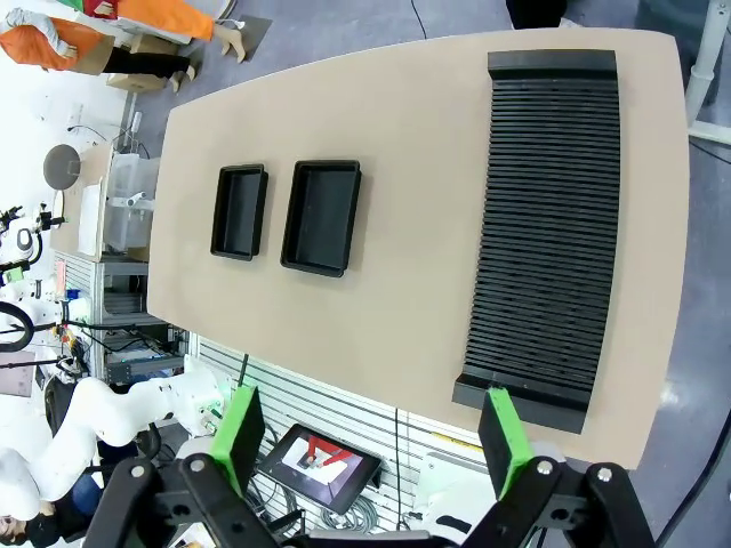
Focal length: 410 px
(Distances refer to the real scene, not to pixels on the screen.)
point-to-point distance the spot at x=103, y=83–the spot at x=440, y=270: 373.4 cm
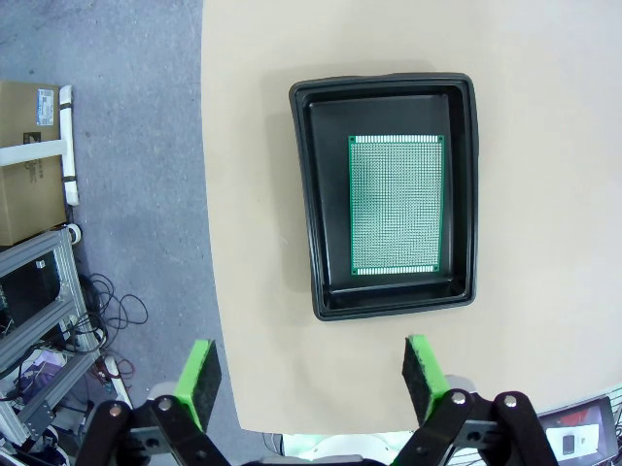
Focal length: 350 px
point-to-point distance the spot at x=62, y=257–the spot at x=589, y=142: 154.9 cm
